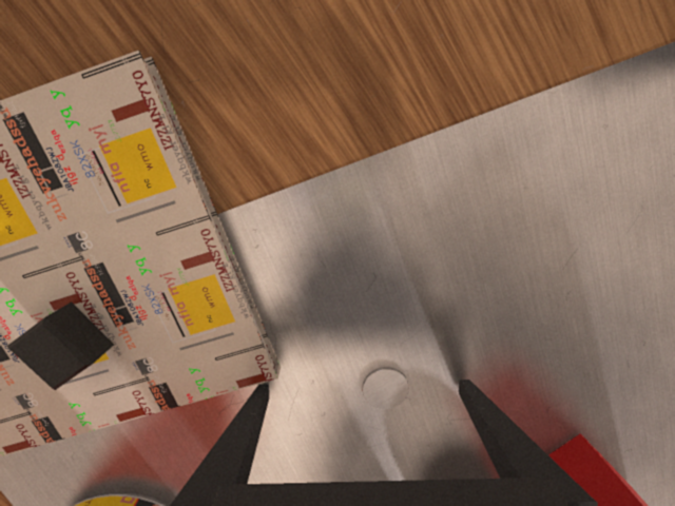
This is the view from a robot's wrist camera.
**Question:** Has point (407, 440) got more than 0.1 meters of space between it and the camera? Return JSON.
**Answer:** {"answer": true}

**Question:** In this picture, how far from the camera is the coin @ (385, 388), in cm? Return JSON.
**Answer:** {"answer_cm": 16}

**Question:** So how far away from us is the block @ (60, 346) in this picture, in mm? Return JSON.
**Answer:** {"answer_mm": 123}

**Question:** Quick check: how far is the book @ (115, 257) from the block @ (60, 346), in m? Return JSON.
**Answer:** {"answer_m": 0.03}

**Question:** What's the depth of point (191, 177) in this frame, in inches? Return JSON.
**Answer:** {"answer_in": 5}

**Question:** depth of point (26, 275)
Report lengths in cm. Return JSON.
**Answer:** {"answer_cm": 13}

